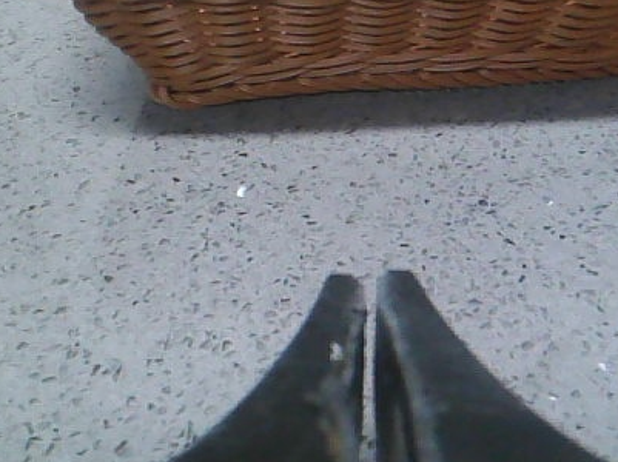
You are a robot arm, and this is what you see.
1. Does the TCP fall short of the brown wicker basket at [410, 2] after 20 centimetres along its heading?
Nope
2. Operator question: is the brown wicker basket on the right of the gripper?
Yep
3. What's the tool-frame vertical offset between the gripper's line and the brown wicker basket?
3.4 centimetres up
